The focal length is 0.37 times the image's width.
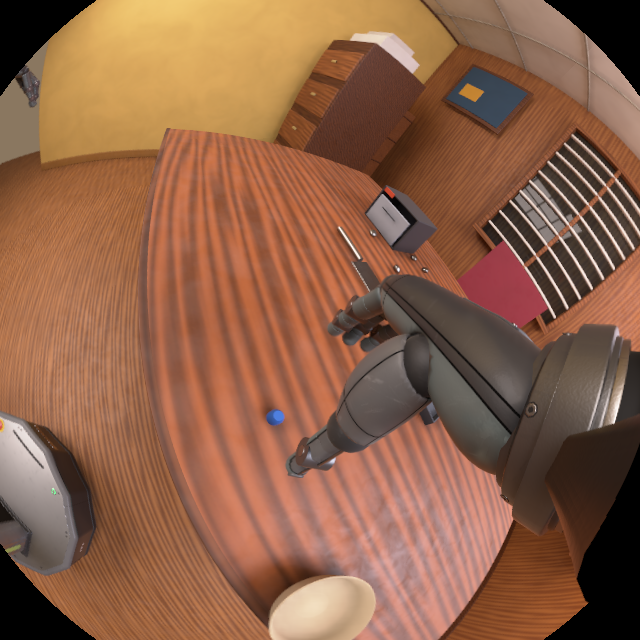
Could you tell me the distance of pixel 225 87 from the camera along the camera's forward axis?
50.49 inches

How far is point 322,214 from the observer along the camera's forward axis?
0.586 meters

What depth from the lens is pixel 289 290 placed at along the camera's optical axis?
0.383 m

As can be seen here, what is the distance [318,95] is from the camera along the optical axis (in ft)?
4.350

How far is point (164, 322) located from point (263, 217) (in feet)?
1.024

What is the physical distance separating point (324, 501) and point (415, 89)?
257.8cm

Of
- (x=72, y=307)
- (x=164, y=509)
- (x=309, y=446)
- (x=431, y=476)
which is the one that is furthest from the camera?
(x=72, y=307)

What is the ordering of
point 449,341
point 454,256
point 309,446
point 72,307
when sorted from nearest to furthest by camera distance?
point 449,341, point 309,446, point 72,307, point 454,256

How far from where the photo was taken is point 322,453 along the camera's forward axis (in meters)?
0.122

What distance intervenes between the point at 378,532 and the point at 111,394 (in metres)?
1.057

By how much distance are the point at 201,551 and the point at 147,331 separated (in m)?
0.973

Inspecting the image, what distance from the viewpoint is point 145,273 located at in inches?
10.53

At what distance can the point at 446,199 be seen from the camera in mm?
2040

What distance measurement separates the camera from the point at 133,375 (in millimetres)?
773

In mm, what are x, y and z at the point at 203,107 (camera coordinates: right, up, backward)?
(-1102, 2011, -1376)

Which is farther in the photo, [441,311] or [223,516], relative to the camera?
[223,516]

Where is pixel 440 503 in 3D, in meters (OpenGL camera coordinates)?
(0.213, -0.324, -0.287)

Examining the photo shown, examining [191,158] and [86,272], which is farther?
[86,272]

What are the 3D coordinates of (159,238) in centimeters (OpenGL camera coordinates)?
(-26.3, 13.3, -30.7)

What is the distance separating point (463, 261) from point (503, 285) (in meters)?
0.982

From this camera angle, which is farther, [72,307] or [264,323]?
[72,307]

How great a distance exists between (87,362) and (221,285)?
978mm

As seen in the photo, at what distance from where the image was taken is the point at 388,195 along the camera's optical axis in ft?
2.240
